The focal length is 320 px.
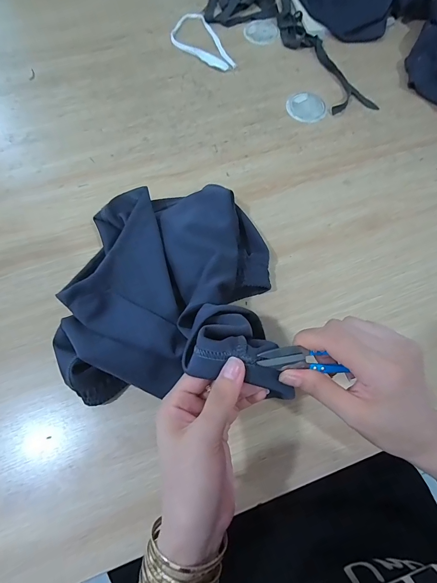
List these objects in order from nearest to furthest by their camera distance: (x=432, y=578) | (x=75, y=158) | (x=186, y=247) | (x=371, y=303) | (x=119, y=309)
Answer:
(x=432, y=578)
(x=119, y=309)
(x=186, y=247)
(x=371, y=303)
(x=75, y=158)

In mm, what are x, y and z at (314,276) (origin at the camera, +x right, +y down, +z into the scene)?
(126, -20, 416)

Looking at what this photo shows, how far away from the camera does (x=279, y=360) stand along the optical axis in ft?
0.753

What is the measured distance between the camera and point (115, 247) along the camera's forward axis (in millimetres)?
358

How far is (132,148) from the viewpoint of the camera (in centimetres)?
48.9

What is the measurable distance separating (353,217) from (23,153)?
0.501 m

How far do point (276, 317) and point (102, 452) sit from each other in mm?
251

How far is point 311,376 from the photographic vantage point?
22.5cm

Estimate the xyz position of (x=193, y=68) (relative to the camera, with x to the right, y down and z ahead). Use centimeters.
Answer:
(-4.3, -38.7, 54.8)

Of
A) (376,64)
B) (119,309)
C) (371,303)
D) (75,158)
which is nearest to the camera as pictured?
(119,309)

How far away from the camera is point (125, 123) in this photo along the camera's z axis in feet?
1.663

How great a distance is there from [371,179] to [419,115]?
16.3 centimetres

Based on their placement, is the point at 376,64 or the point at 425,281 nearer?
the point at 425,281

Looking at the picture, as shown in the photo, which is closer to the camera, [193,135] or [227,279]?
[227,279]

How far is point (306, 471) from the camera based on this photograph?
343 mm

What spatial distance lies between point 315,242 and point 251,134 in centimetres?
21.0

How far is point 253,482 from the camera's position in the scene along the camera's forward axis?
0.337 metres

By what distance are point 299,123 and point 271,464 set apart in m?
0.495

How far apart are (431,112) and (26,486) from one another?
0.770m

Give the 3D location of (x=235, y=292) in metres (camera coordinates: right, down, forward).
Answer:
(0.020, 0.001, 0.369)

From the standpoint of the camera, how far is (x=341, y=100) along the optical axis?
52.9cm

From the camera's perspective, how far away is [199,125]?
50.6 cm
